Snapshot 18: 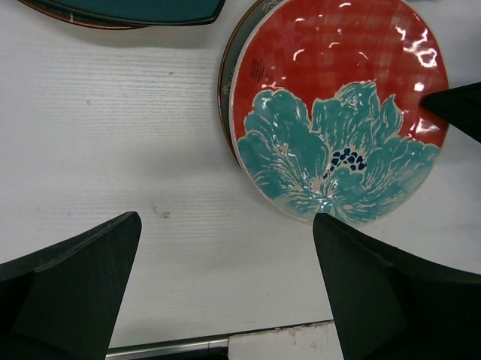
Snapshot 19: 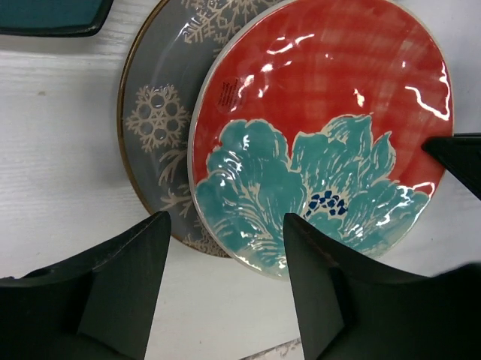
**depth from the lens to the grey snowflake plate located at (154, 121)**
18.5 centimetres.

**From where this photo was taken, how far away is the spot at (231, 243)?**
22.2 centimetres.

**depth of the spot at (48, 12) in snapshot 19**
11.8 centimetres.

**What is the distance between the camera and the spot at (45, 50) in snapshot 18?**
23.3 centimetres.

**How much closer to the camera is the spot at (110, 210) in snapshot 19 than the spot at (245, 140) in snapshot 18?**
4.3 centimetres.

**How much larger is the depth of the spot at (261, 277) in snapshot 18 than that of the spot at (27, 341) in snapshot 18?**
24.2 centimetres.

